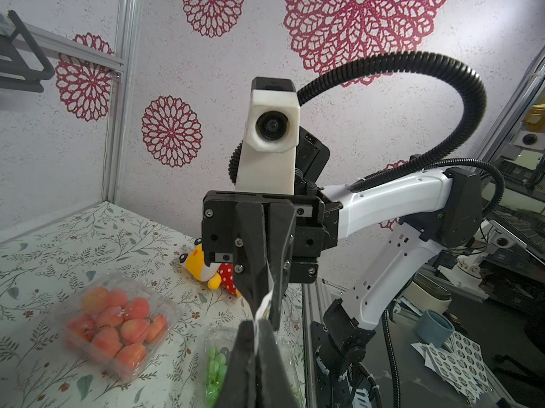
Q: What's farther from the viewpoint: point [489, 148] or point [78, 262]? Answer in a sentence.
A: In terms of distance to the camera, between point [489, 148] and point [78, 262] the larger belongs to point [489, 148].
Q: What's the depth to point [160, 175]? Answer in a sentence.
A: The distance between the lens and point [160, 175] is 29.4 inches.
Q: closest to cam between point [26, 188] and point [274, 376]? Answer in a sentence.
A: Depth-wise, of point [26, 188] and point [274, 376], the nearer is point [274, 376].
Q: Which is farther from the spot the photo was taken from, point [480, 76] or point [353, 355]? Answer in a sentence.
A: Of point [480, 76] and point [353, 355], the more distant from the viewpoint is point [480, 76].
